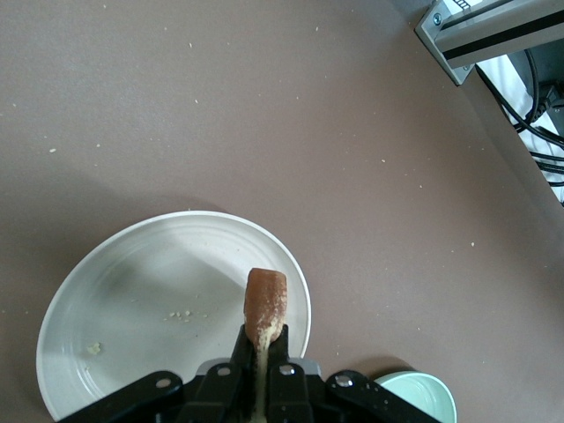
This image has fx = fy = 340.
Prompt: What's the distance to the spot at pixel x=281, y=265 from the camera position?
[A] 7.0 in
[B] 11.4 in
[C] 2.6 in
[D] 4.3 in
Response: [B] 11.4 in

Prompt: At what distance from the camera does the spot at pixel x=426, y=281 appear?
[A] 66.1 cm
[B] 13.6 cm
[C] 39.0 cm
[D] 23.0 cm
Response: [C] 39.0 cm

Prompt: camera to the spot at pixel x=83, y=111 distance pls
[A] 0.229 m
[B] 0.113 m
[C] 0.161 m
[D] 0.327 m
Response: [A] 0.229 m

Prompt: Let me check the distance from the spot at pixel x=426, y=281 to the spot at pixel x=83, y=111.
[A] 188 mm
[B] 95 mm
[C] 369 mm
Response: [C] 369 mm

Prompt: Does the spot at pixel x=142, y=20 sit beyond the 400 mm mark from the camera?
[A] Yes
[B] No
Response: [B] No

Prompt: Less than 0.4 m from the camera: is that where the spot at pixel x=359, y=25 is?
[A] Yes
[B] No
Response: [A] Yes

